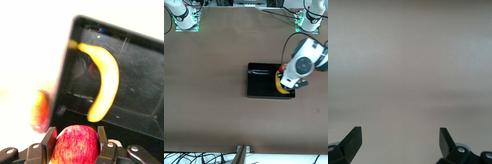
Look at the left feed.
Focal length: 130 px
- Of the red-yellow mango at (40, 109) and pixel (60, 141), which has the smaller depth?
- pixel (60, 141)
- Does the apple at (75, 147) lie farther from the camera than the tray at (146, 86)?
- no
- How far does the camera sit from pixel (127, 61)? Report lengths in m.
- 0.290 m
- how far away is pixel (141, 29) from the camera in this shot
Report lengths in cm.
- 26.4 cm
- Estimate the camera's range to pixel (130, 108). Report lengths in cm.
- 33.1 cm
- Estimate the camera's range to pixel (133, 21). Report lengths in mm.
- 261 mm
